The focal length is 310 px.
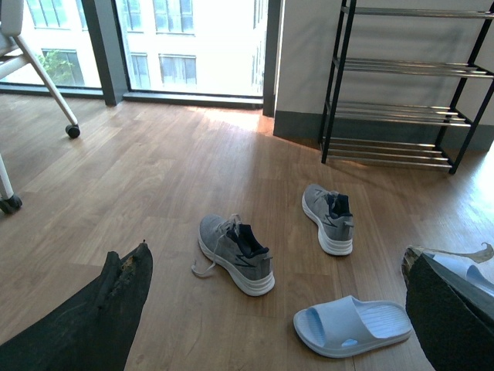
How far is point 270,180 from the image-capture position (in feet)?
3.538

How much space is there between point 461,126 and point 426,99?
0.164 m

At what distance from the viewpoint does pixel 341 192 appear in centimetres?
101.4

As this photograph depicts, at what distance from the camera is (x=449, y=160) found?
3.775ft

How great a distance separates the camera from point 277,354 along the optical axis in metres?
0.588

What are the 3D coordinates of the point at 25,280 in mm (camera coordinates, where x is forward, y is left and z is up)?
(710, 515, -209)

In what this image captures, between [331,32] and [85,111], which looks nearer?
[331,32]

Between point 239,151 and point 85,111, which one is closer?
point 239,151

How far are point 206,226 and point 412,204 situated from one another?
64.4cm

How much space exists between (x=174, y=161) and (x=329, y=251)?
2.341 feet

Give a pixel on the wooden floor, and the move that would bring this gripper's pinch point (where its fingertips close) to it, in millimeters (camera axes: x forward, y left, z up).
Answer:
(153, 169), offset (1049, 355, 98)

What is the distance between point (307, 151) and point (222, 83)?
0.785 m

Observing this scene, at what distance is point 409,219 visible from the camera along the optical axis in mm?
902

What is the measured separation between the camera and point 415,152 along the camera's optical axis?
1.238m

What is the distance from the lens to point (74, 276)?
28.37 inches

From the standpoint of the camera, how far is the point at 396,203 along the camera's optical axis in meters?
0.966

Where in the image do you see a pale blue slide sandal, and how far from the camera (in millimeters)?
[353,326], 575 millimeters

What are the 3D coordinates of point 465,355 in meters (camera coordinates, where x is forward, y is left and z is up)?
(0.074, -0.053, -0.040)

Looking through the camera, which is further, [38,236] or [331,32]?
[331,32]
